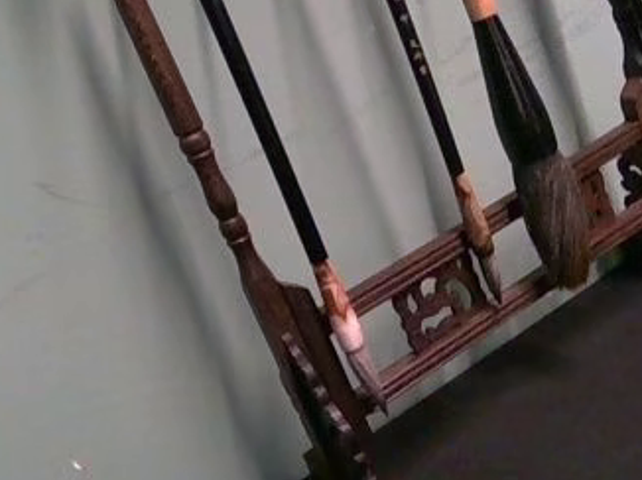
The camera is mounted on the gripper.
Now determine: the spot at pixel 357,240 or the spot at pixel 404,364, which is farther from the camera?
The spot at pixel 357,240.
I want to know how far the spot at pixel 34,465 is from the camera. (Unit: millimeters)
393 mm.
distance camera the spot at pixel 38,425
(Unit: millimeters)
388 mm.
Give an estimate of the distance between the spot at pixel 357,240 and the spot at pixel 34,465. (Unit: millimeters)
198 mm.
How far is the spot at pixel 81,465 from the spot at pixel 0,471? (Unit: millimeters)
38 mm.
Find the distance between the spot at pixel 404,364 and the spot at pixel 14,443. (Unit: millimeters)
195 mm.
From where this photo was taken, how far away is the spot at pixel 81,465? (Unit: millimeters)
402 mm.
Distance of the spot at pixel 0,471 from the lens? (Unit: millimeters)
387 mm.
